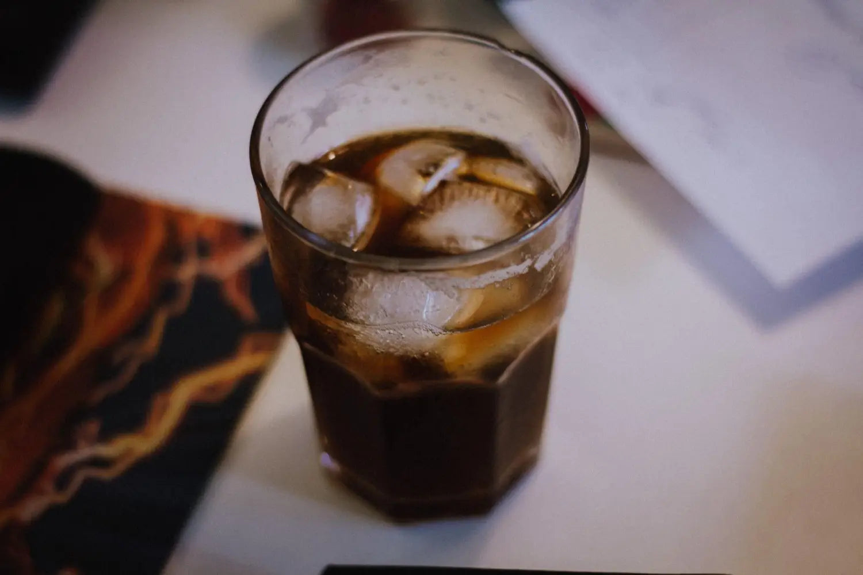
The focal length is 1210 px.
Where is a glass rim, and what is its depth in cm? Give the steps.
Pixel: (440, 259)
Edges: (256, 181), (588, 140)
Span in the image = sqrt((588 - 256)**2 + (181 - 140)**2) = 335 px
Actual span ~ 8.1 cm
Depth = focal length * actual span / span in the image = 1210 * 8.1 / 335 = 29.3 cm
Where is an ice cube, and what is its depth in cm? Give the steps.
Pixel: (469, 218)
Edges: (400, 230), (541, 204)
Span in the image = sqrt((541 - 400)**2 + (230 - 204)**2) = 143 px
Actual span ~ 3.9 cm
Depth = focal length * actual span / span in the image = 1210 * 3.9 / 143 = 33.0 cm
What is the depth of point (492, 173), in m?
0.347
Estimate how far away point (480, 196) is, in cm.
33.4
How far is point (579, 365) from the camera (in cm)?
38.2
